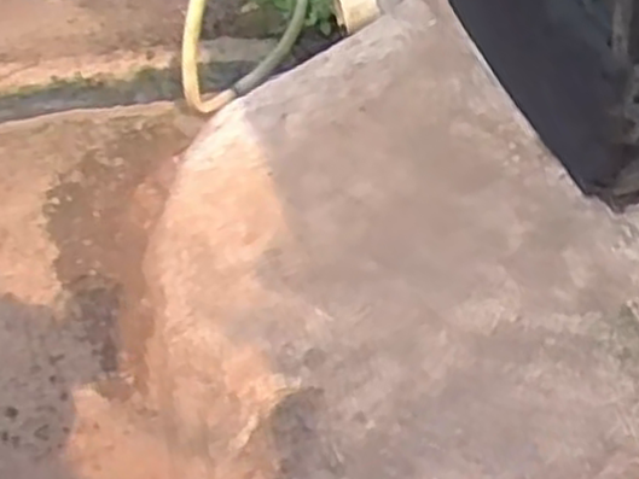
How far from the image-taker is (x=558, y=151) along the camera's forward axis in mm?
918

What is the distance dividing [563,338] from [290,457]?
265 mm

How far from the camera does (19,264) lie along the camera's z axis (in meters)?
1.107

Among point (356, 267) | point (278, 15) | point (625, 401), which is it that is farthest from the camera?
point (278, 15)

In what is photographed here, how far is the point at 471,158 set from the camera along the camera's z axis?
956 mm

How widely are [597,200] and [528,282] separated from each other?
0.336 ft

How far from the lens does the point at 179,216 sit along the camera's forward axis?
1.127 meters

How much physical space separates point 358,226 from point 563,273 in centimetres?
24.7

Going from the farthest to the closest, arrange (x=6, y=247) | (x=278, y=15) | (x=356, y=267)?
(x=278, y=15) > (x=6, y=247) > (x=356, y=267)

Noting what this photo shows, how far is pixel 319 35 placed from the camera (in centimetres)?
142.5

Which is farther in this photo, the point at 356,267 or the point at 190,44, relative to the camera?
the point at 190,44

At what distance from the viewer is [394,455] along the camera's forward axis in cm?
78.9

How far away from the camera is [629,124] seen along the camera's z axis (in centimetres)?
77.2

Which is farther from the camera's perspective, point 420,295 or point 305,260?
point 305,260

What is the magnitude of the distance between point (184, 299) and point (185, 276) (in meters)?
0.035

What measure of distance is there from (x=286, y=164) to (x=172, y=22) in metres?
0.515

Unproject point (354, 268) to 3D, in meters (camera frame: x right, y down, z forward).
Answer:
(0.036, 0.029, 0.943)

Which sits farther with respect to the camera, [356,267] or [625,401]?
[356,267]

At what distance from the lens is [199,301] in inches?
39.69

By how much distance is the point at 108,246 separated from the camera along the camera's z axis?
1.121m

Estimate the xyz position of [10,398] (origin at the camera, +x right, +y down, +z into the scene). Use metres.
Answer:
(-0.299, 0.153, 0.962)

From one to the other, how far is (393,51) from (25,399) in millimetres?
569

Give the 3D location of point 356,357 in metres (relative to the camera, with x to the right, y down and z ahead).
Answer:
(0.036, 0.108, 0.867)
